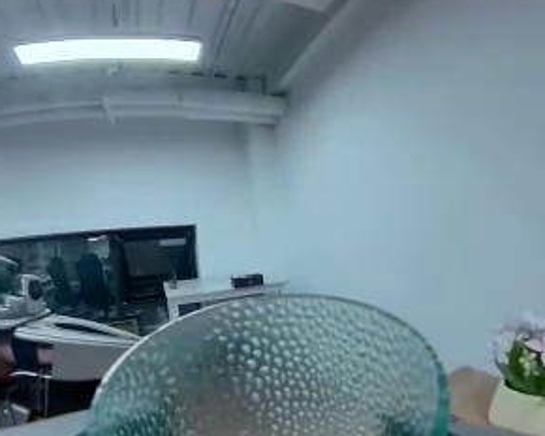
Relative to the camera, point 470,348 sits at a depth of 1.045 m.
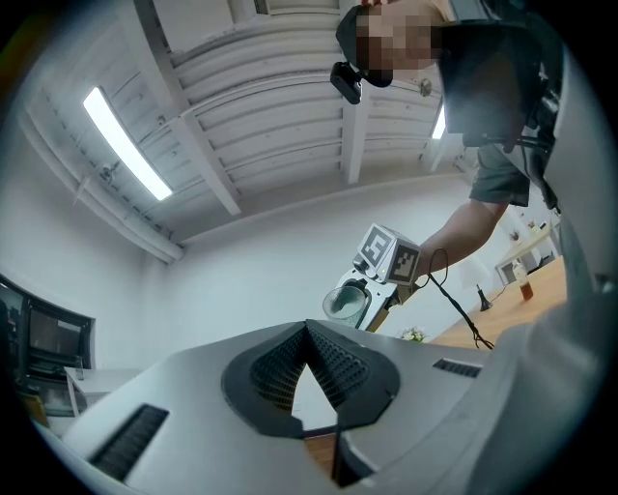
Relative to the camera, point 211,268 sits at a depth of 1.696 m.
